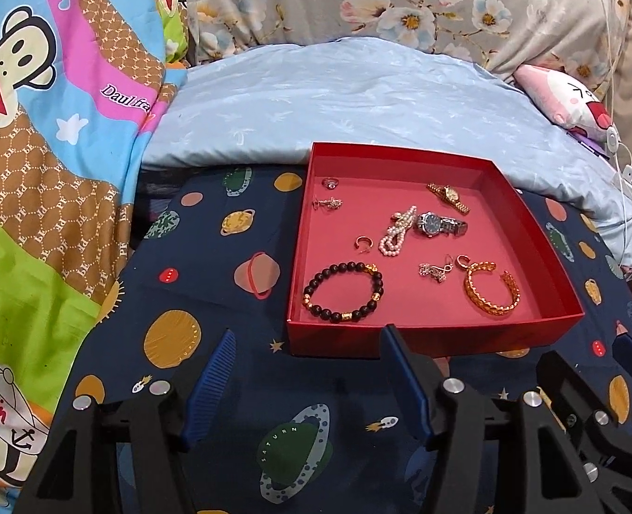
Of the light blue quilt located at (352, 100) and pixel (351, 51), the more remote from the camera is pixel (351, 51).
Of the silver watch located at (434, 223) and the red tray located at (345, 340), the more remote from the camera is the silver watch.
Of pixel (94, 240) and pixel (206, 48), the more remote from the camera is pixel (206, 48).
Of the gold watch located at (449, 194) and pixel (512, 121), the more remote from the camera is pixel (512, 121).
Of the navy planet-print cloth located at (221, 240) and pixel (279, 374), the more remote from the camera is the navy planet-print cloth located at (221, 240).
